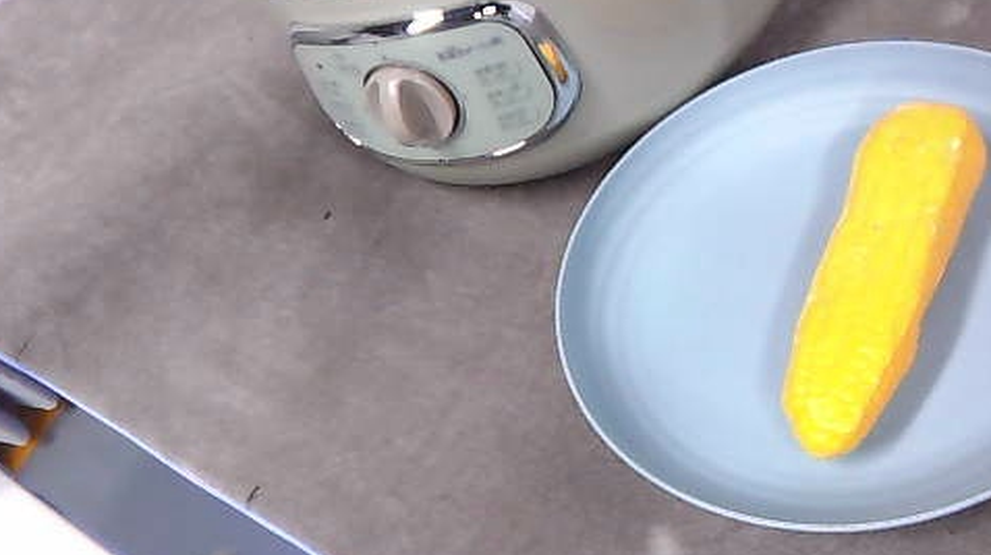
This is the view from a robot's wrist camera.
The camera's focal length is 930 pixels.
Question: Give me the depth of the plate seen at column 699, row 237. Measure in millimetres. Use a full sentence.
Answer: The depth of the plate seen at column 699, row 237 is 380 millimetres.

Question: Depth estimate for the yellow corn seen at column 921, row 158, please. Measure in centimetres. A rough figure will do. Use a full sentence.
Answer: Along the camera's viewing axis, the yellow corn seen at column 921, row 158 is 31 centimetres out.

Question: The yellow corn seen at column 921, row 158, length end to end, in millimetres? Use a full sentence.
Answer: The length of the yellow corn seen at column 921, row 158 is about 129 millimetres.

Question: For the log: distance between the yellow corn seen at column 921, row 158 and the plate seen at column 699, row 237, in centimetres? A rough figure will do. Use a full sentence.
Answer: The straight-line distance between the yellow corn seen at column 921, row 158 and the plate seen at column 699, row 237 is 9 centimetres.

